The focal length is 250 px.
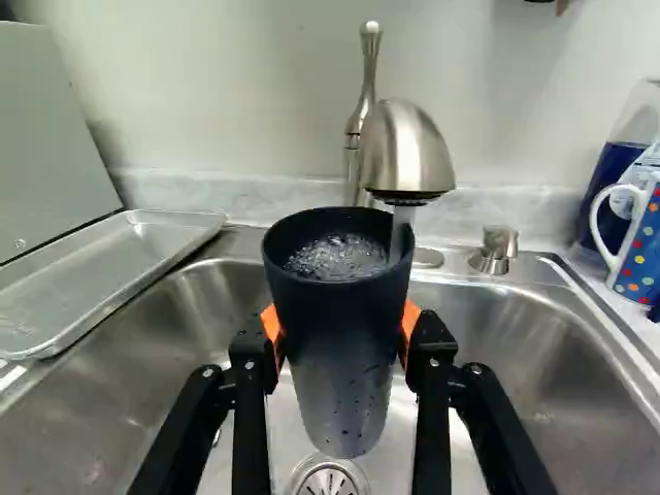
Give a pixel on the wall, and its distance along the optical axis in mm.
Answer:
(249, 103), 410 mm

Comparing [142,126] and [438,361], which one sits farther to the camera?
[142,126]

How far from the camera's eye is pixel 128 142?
48.5cm

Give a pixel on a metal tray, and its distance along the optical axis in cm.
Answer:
[113, 263], 38.6 cm

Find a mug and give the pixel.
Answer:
[641, 249]

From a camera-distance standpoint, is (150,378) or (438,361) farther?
(150,378)

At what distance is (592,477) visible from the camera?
0.717 feet

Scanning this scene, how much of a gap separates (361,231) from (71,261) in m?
0.52

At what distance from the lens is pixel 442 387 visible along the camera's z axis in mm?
111

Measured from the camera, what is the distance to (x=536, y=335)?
310 mm

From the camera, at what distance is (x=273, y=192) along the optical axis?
45.9cm

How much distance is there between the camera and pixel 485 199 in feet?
1.30

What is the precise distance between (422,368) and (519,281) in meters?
0.30

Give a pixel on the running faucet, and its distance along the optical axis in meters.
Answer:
(404, 150), 0.130 meters

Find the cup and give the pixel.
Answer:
(340, 340)

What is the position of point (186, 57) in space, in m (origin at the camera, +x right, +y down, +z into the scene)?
(-0.247, -0.321, 0.390)

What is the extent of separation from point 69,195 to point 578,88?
2.593ft

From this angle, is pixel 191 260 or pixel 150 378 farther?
pixel 191 260

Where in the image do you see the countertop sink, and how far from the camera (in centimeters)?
(504, 351), 34.2 centimeters

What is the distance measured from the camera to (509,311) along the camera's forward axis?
0.33 metres

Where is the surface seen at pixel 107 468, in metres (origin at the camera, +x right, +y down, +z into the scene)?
(-0.269, 0.248, 0.273)

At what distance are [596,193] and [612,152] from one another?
5.2cm

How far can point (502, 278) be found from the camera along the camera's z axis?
0.34m
